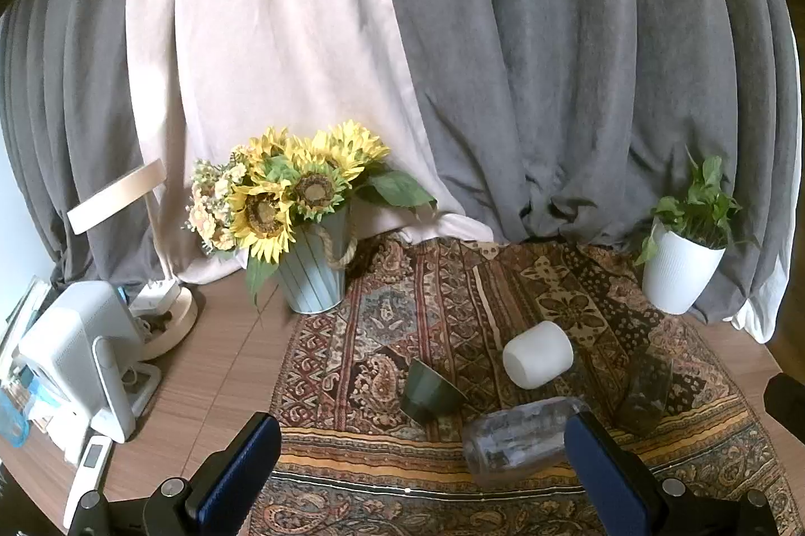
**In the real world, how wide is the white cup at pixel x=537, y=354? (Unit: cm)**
It's about 8.4cm across.

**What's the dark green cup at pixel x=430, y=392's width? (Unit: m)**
Looks like 0.059m.

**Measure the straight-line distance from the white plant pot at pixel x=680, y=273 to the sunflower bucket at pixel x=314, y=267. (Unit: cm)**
Around 56.0cm, point to point.

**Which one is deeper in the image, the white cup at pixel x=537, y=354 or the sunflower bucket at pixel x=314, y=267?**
It would be the sunflower bucket.

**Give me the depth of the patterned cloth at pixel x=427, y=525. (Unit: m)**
I'd say 0.279m.

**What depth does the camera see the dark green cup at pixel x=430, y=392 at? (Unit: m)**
It's 0.340m away.

